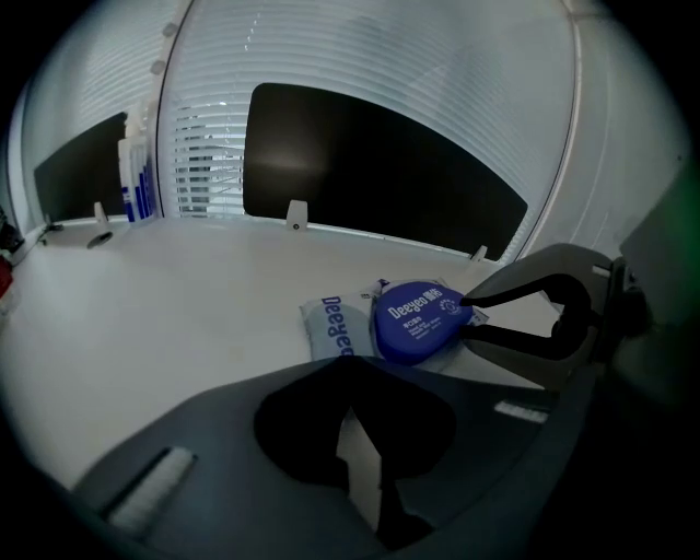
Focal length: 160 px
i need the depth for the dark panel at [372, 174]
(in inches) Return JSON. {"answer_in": 10.8}
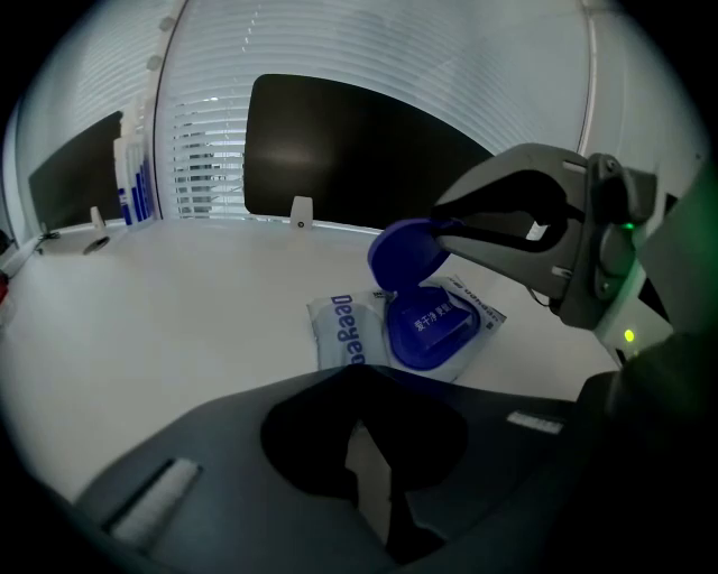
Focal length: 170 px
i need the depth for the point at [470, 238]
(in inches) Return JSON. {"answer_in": 3.8}
